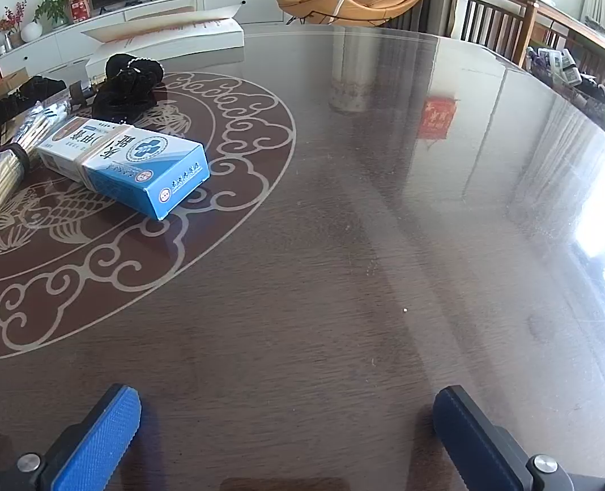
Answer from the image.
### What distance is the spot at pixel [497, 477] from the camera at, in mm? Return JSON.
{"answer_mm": 62}

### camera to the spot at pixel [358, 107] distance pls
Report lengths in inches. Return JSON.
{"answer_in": 10.6}

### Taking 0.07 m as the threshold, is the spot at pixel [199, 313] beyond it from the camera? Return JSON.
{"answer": true}

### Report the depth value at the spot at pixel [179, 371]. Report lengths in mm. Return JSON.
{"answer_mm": 117}

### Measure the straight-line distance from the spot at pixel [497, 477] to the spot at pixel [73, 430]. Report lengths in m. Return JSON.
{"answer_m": 0.112}

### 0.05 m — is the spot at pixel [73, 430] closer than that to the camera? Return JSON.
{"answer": false}

